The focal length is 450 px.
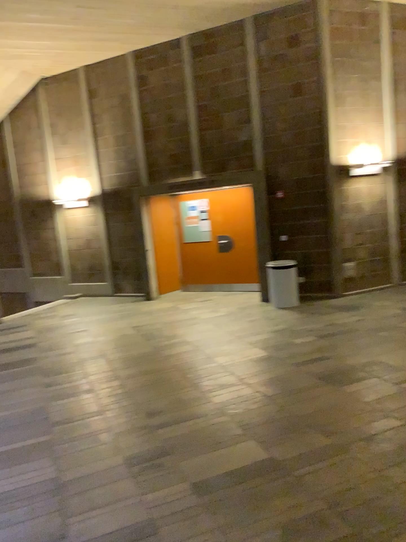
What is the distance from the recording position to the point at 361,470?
109 inches

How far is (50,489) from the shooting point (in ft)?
9.50

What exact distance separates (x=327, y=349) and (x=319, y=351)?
0.11m

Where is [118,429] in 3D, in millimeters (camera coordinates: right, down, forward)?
(-671, 1319, 3600)

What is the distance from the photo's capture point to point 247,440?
128 inches

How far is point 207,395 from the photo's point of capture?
161 inches

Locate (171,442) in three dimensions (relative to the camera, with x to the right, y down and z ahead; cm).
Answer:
(-23, 131, 332)

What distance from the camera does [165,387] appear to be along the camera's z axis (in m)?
4.39

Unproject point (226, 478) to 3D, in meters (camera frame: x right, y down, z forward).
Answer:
(0.15, 1.34, 2.83)

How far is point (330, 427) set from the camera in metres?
3.31

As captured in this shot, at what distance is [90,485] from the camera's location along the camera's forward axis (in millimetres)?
2898

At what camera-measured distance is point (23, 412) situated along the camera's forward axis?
13.4ft

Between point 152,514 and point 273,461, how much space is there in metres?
0.85

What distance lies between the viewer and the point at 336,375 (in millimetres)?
4266
